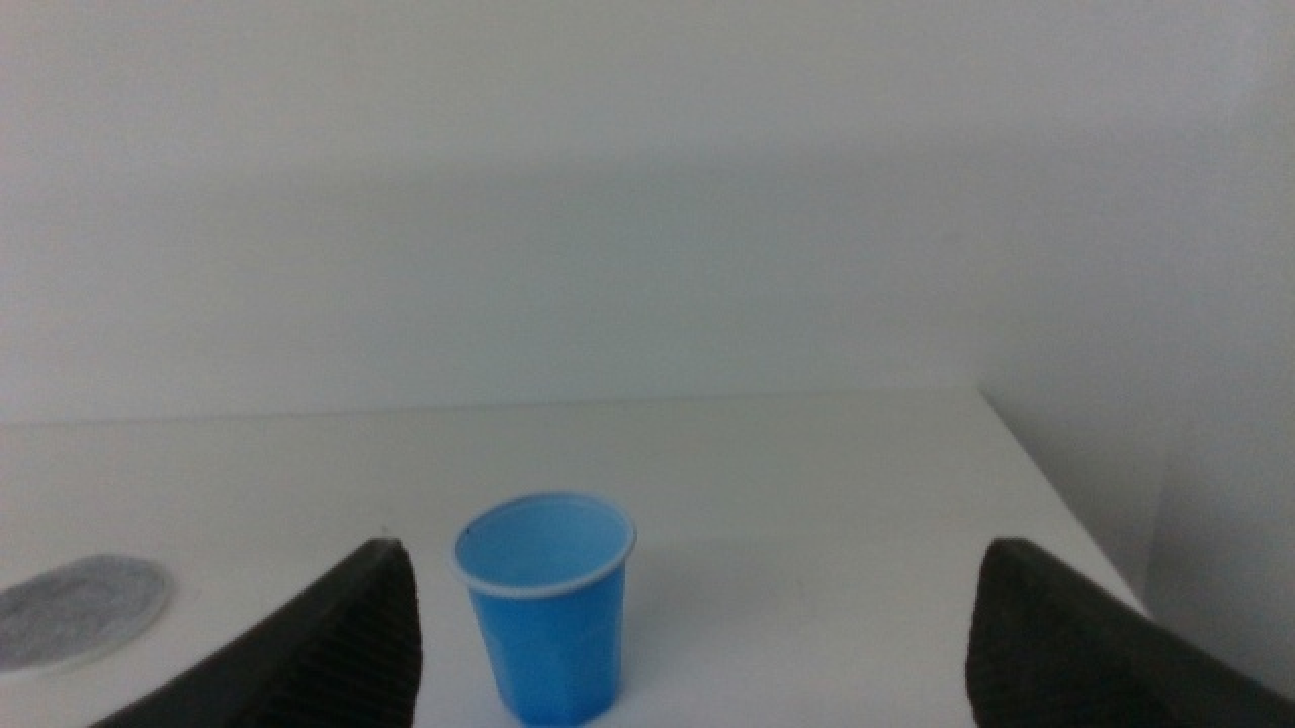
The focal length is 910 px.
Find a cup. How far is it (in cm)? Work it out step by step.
Position in the image: (547, 605)
Edges: (476, 610), (622, 610)
Apparent size = 622 − 476 = 146 px
Actual size ≈ 5.6 cm
Depth = focal length × actual size / apparent size = 910 × 5.6 / 146 = 34.9 cm
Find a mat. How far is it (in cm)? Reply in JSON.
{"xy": [83, 611], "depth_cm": 45.9}
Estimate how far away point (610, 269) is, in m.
0.625
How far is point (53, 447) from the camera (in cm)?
65.1
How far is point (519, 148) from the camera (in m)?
0.595
